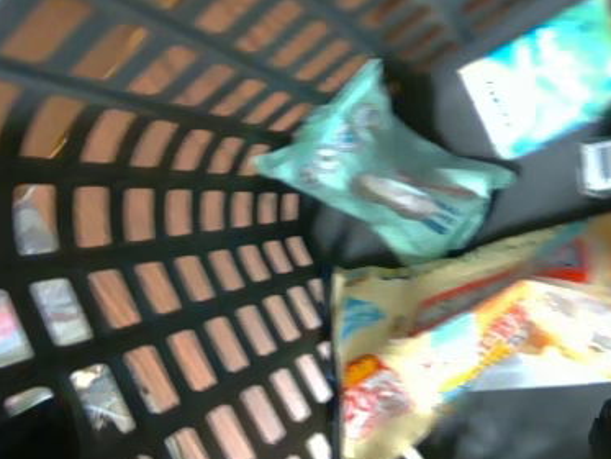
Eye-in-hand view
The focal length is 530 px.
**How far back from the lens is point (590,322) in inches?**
The depth of point (590,322) is 8 in.

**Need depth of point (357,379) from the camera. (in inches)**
The camera sees point (357,379) at a depth of 9 in.

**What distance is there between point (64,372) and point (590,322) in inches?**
The distance of point (64,372) from point (590,322) is about 7 in.

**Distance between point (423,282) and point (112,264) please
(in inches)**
The distance of point (423,282) from point (112,264) is about 6 in.

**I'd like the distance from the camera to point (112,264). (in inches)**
The camera is separated from point (112,264) by 8 in.

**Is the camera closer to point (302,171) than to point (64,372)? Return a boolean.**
False

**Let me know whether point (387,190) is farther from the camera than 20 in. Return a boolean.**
False

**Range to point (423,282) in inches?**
Relative to the camera, point (423,282) sits at a depth of 11 in.

